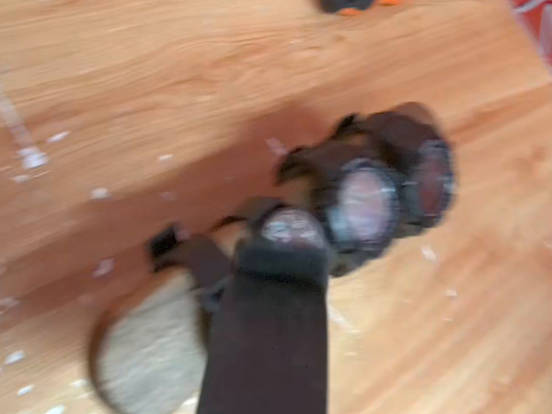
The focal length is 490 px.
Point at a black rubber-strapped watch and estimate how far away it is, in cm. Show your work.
Pixel: (356, 207)
Edge pixels: (317, 145), (381, 253)
Size in the image = √((381 - 317)² + (253 - 145)²) = 126 px
Actual size ≈ 6.3 cm
Depth = focal length × actual size / size in the image = 490 × 6.3 / 126 = 24.5 cm
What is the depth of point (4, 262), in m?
0.271
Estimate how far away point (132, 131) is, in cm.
32.7
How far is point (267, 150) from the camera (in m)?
0.363
